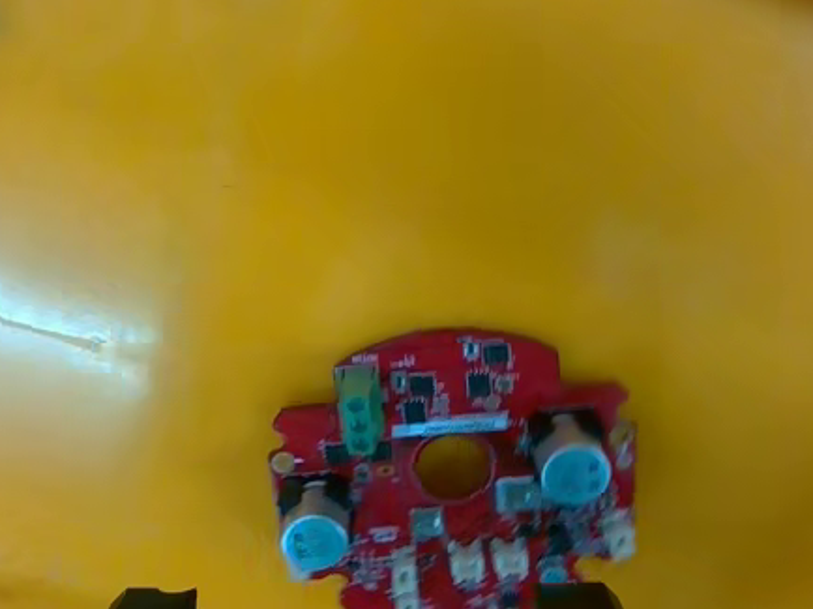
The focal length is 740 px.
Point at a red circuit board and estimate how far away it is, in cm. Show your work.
Location: (390, 510)
Edges: (274, 480), (634, 480)
Size in the image = 634 - 274 = 360 px
Actual size ~ 9.1 cm
Depth = focal length * actual size / size in the image = 740 * 9.1 / 360 = 18.7 cm
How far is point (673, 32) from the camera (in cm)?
14.4
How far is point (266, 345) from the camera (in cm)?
17.7
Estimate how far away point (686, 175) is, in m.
0.16
